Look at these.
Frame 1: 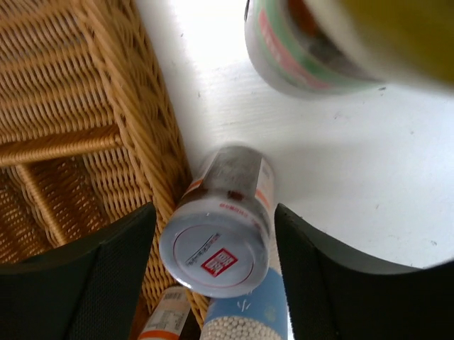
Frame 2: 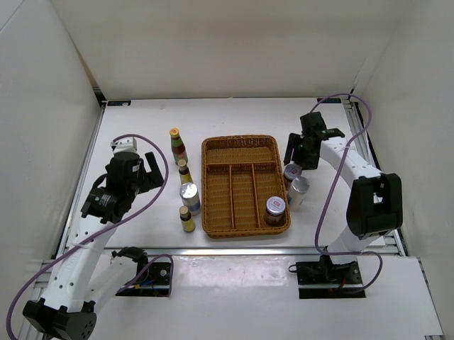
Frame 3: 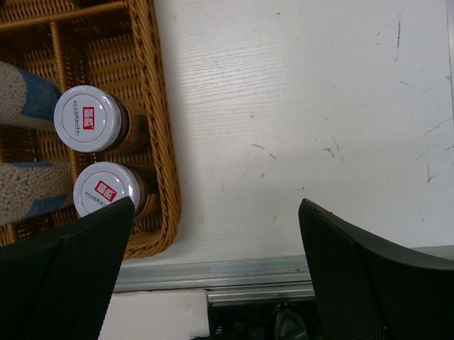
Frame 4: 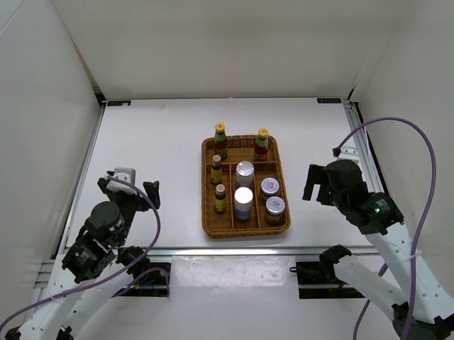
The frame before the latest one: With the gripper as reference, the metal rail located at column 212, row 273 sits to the left.
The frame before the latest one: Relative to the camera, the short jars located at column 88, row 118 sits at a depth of 25.2 centimetres.
